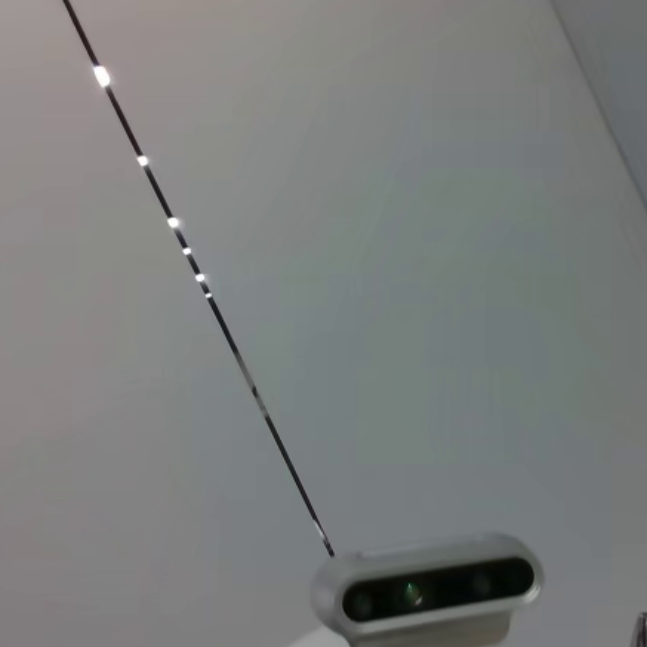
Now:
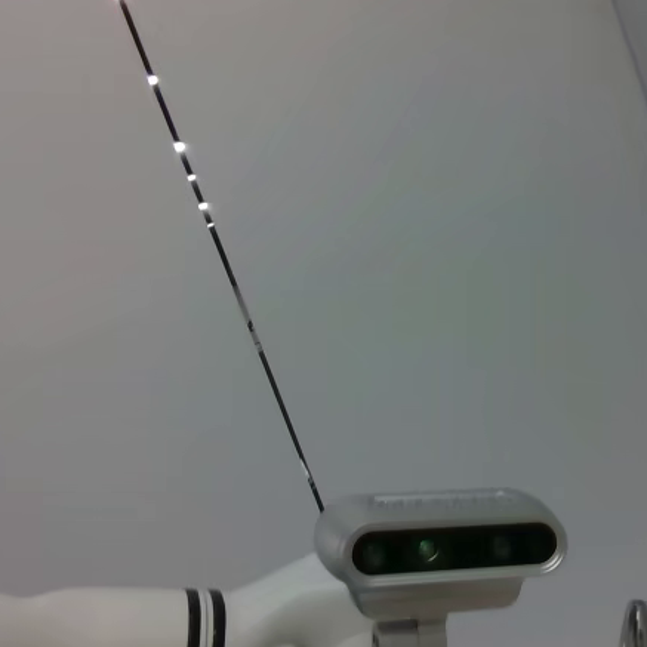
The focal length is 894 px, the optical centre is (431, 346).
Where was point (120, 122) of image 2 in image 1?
[115, 204]
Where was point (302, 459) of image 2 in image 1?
[316, 521]
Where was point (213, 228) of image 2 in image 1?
[212, 299]
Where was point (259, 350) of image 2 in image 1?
[265, 414]
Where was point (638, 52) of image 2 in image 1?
[607, 98]
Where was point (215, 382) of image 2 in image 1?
[223, 449]
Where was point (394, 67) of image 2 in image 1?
[374, 131]
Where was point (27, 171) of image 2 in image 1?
[27, 259]
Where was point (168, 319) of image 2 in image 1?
[173, 390]
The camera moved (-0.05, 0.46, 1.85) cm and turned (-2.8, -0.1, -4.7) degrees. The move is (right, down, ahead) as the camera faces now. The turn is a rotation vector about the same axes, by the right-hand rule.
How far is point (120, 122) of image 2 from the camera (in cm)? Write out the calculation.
Same point in image 1: (115, 204)
Lens distortion: small
With the camera's turn undone = (115, 204) rotated by (2.8, 0.1, 4.7) degrees = (128, 133)
Shift in y = 133 - 122 = 11 px
Pixels from centre = 133 - 346 = -213 px
Depth = (focal length * move down - pixels from centre * move ahead) / shift = (894 * 0.46 - (-213) * 1.85) / 11 = (411.24 - (-394.05)) / 11 = 805.29 / 11 = 73.2 cm
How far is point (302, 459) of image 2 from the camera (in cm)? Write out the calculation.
Same point in image 1: (316, 521)
Lens distortion: small
With the camera's turn undone = (316, 521) rotated by (2.8, 0.1, 4.7) degrees = (306, 466)
Shift in y = 466 - 459 = 7 px, too small to triangulate
Estimated depth: about 77.4 cm
